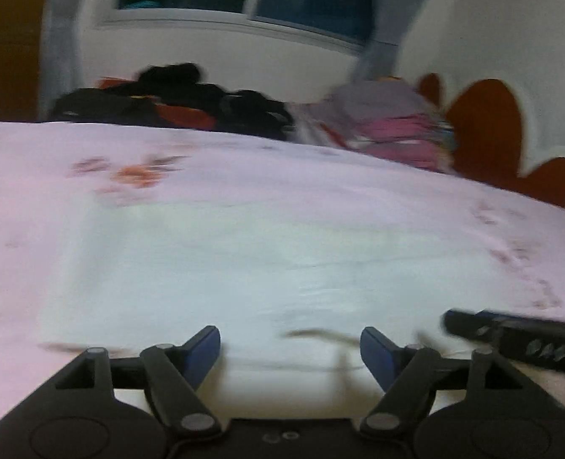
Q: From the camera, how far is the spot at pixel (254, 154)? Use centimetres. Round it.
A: 43
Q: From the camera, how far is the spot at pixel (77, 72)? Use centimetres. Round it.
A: 141
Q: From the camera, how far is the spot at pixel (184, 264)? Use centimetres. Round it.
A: 25
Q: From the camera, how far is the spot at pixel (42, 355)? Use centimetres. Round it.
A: 15
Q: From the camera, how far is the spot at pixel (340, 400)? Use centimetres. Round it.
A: 18
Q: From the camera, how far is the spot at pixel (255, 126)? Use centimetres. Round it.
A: 117
